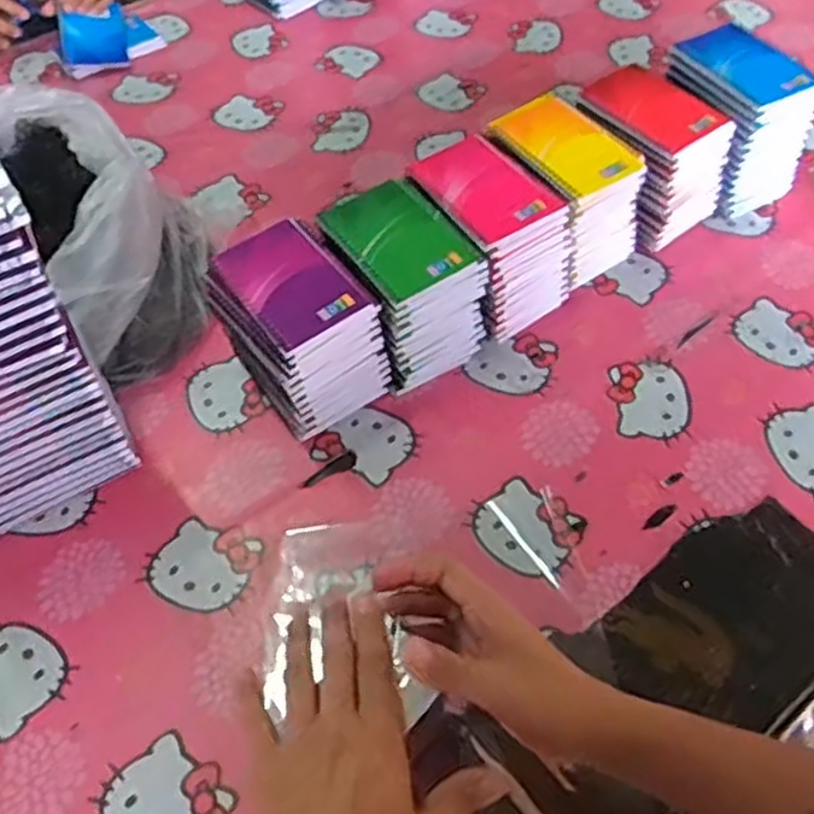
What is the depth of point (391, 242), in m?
0.693
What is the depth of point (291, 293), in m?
0.666
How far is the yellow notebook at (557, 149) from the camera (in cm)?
76.7
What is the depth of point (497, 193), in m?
0.727
